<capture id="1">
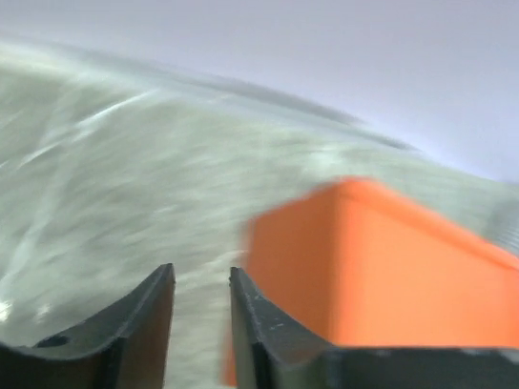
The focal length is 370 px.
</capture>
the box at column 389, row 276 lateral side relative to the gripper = right
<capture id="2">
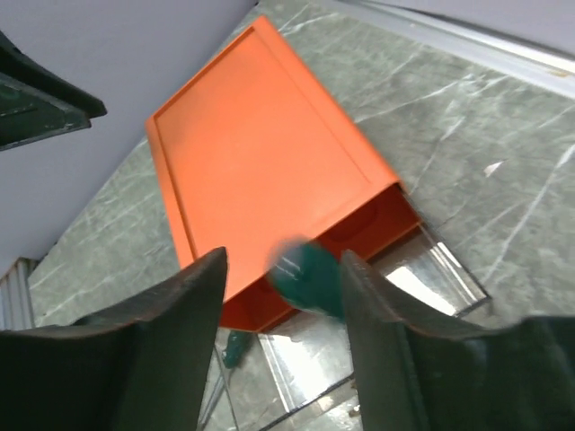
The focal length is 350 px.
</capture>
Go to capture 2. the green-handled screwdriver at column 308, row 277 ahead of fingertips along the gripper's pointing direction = 1 inch
